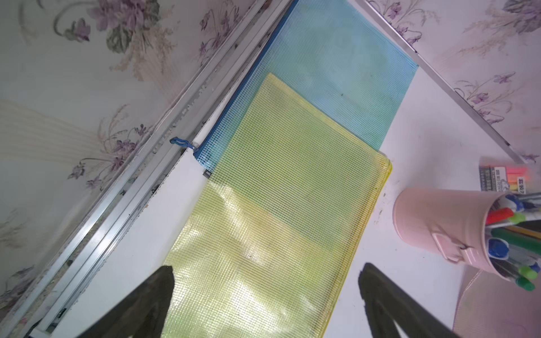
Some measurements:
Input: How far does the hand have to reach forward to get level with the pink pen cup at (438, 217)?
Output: That'd be 131 mm.
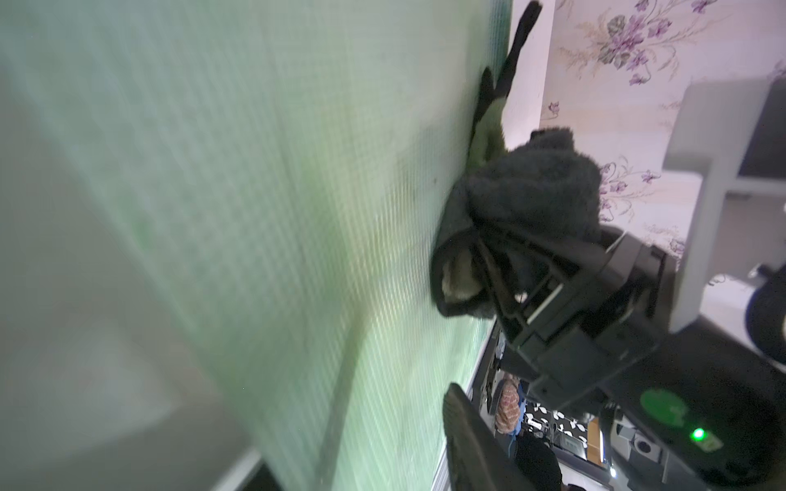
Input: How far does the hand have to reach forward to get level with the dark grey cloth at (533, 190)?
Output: That'd be 73 mm.
